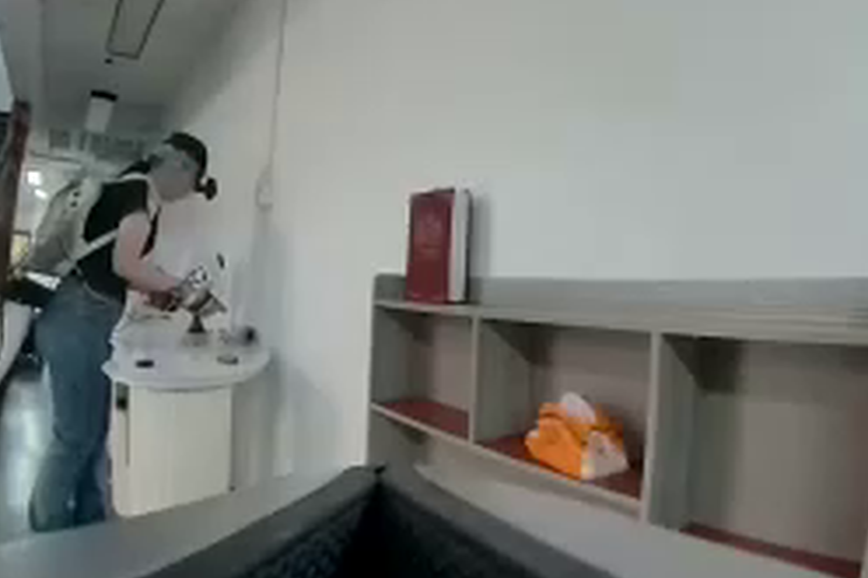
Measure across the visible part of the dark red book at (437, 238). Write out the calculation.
Actual span ≈ 22.0 cm
Edge pixels: (437, 190), (437, 303)
Span in the image = 303 - 190 = 113 px
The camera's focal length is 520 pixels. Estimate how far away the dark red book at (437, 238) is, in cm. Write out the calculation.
Depth = focal length × actual span / span in the image = 520 × 22.0 / 113 = 101.2 cm
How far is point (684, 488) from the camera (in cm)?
59.1
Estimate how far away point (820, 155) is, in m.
0.53
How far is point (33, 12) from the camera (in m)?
2.66
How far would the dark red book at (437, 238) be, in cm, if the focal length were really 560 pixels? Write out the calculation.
Depth = focal length × actual span / span in the image = 560 × 22.0 / 113 = 109.0 cm
